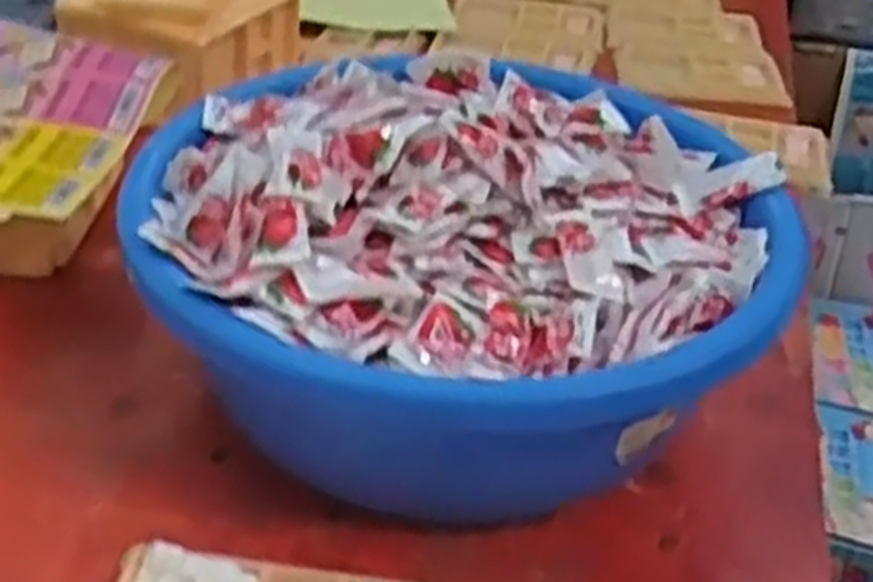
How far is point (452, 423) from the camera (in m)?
0.564
